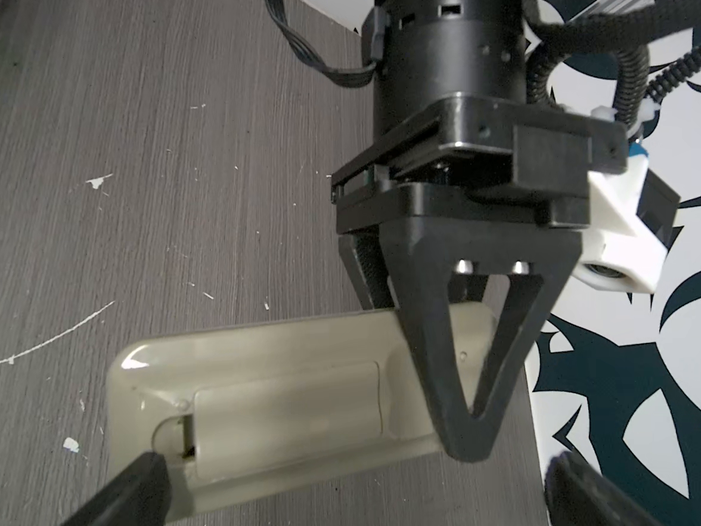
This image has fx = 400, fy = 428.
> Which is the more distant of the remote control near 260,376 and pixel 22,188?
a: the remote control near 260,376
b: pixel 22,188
b
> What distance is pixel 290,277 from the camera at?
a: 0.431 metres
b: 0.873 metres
a
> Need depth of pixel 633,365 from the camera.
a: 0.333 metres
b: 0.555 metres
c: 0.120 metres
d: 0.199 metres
b
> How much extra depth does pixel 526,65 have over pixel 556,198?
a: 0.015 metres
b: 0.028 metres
b
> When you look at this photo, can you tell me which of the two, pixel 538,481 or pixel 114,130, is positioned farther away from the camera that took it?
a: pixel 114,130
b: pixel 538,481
b
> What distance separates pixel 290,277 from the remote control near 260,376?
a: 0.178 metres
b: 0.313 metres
b
